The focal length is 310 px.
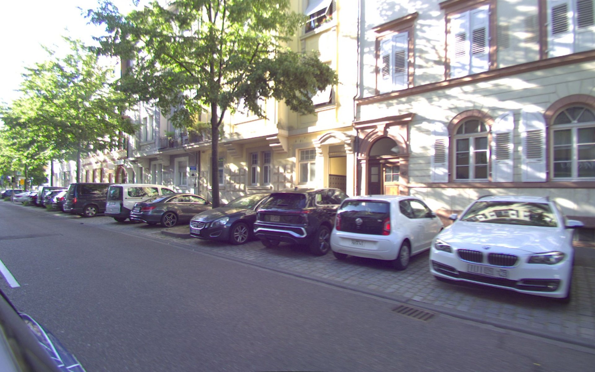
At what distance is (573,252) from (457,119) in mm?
7566

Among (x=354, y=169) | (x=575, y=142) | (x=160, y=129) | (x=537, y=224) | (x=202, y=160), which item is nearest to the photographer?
(x=537, y=224)

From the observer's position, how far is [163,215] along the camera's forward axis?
12.6 meters

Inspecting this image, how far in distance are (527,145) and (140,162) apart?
2657cm

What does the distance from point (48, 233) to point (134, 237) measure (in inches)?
132

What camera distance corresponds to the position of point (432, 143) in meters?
11.2

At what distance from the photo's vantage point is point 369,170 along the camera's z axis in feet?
42.9

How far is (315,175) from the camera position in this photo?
1541 cm

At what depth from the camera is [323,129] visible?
14.3 metres

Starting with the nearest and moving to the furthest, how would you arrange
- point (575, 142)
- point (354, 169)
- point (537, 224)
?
point (537, 224), point (575, 142), point (354, 169)

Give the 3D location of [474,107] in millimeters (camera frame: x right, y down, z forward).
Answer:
(6090, -2518, 10360)

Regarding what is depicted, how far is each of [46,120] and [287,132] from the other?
59.7 feet

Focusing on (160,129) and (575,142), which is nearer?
(575,142)

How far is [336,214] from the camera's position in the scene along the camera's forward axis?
6.79 m

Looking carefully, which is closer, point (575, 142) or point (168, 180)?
point (575, 142)

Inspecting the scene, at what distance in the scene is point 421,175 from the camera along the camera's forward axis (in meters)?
11.4

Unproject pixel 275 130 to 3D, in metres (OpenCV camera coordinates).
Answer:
(-0.84, -2.60, 15.24)

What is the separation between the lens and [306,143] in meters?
15.1

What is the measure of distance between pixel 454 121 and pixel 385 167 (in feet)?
9.98

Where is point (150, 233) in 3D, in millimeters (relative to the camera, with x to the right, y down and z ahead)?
(-5049, 1683, 10943)

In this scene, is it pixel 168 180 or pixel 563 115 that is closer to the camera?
pixel 563 115

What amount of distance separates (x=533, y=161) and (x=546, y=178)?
592 millimetres

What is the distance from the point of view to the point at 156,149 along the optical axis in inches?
949
